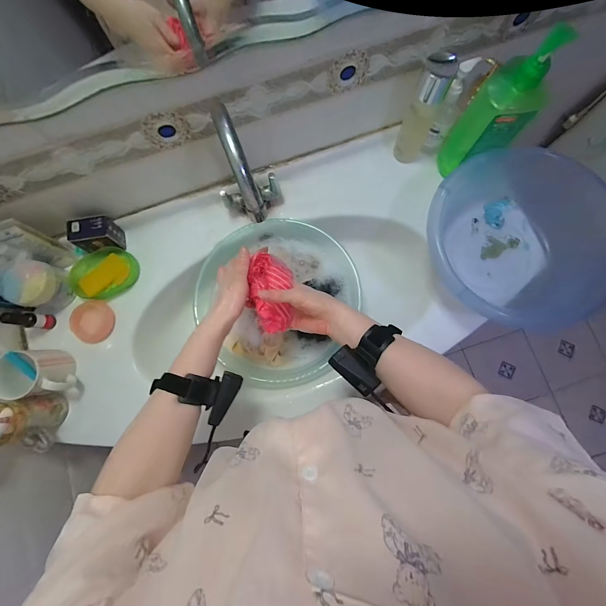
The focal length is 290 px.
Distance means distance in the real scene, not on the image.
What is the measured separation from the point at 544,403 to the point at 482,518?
139.0cm

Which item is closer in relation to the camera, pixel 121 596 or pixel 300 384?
pixel 121 596

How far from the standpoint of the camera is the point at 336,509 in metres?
0.229

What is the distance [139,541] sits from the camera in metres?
0.277

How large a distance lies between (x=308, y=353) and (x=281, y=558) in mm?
409

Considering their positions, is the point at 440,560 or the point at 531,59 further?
the point at 531,59

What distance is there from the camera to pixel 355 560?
0.625ft

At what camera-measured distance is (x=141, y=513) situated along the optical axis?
295 millimetres

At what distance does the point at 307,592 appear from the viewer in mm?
178

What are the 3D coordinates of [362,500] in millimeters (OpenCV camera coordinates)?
(47, 151, 228)

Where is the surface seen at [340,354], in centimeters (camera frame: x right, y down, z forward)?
(5.3, 7.0, 40.2)

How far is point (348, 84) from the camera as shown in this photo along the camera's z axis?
474 millimetres

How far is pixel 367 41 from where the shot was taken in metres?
0.413

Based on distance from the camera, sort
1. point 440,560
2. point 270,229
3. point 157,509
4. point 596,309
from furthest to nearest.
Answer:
point 596,309, point 270,229, point 157,509, point 440,560

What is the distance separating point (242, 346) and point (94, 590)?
408mm

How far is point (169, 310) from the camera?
2.008 feet

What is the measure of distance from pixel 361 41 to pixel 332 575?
592 millimetres

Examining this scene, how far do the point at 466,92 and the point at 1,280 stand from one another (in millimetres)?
886

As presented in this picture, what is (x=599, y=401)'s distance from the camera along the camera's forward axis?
123.6 cm

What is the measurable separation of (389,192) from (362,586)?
0.597m

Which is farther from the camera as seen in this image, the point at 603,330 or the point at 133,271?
the point at 603,330

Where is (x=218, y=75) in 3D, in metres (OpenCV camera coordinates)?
(-0.113, -0.306, 0.390)

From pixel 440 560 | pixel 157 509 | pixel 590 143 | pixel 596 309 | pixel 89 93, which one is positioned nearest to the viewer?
pixel 440 560
